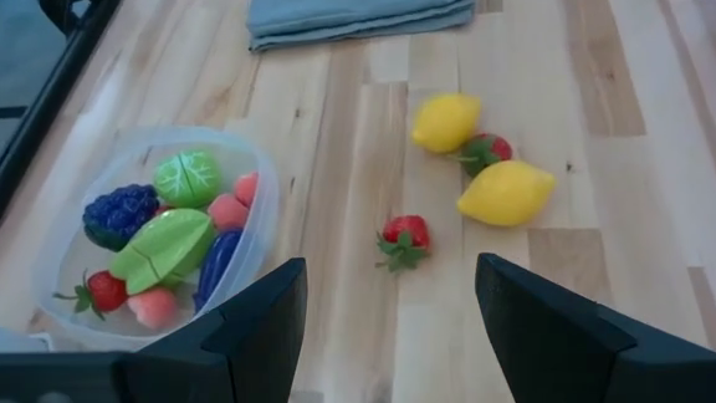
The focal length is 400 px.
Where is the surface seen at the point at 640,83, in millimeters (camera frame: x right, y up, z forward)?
(222, 92, 316)

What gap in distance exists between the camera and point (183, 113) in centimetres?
41.3

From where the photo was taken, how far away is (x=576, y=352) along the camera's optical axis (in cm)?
6.6

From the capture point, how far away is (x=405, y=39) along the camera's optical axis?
0.394 meters

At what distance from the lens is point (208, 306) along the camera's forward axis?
0.793 ft

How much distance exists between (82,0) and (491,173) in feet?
1.943

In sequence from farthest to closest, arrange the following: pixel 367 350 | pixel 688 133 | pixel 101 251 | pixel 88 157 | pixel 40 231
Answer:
pixel 88 157, pixel 40 231, pixel 101 251, pixel 688 133, pixel 367 350

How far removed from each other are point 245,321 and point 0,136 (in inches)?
96.50

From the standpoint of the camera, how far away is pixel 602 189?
0.928 ft

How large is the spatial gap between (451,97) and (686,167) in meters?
0.167

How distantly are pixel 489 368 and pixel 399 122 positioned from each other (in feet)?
0.667

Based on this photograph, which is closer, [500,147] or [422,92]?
[500,147]

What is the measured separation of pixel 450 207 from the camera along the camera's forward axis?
30.1cm

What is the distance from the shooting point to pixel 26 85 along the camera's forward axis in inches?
78.96

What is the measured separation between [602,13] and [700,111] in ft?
0.407

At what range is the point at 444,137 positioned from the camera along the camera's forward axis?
0.296 m

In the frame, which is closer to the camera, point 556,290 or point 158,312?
point 556,290

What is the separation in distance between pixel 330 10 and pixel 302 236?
0.247 metres

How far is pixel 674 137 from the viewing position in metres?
0.290

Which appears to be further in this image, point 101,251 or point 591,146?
point 101,251

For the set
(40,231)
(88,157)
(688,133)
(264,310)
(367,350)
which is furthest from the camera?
(88,157)

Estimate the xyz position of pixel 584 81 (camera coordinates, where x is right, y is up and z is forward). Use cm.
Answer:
(18.4, 9.8, 32.8)

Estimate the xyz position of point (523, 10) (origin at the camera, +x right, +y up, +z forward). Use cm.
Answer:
(15.6, 18.0, 38.0)
